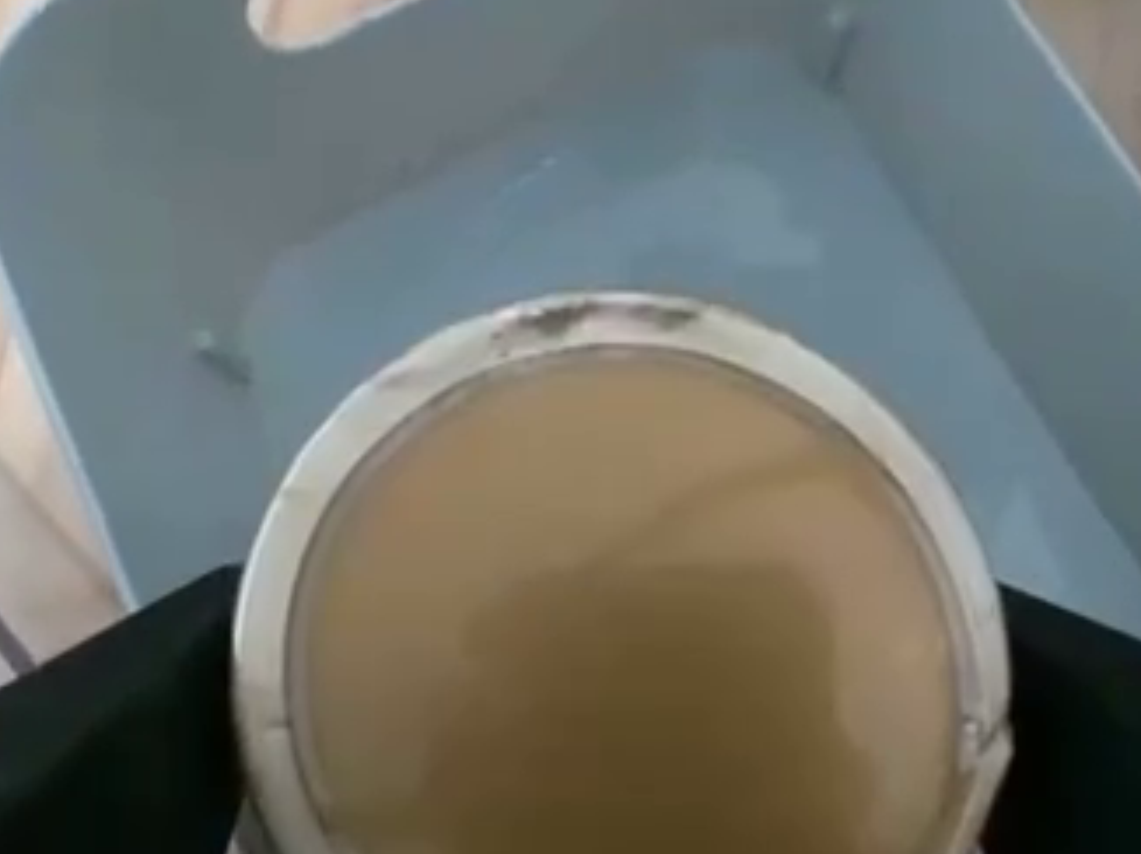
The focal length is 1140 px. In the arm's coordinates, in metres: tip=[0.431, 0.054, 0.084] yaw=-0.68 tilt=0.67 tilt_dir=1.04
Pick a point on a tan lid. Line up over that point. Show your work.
Tan lid: pixel (621, 652)
Spot straight below the gripper: (600, 627)
Error right in the image ≈ 0.003 m
Error up in the image ≈ -0.005 m
Image right, in the arm's axes = (cos(yaw), sin(yaw)) = (cos(-0.68), sin(-0.68)) = (0.778, -0.629)
Image up, in the arm's axes = (-sin(yaw), cos(yaw)) = (0.629, 0.778)
Move = error right · image right + error up · image up = 0.003 · (0.778, -0.629) + (-0.005) · (0.629, 0.778) = (-0.001, -0.006) m
Target = tip + move = (0.431, 0.054) + (-0.001, -0.006) = (0.430, 0.048) m
Length of the move = √((-0.001)² + (-0.006)²) = 0.006 m
Lined up already (within 0.02 m)? 0.006 < 0.02, so yes
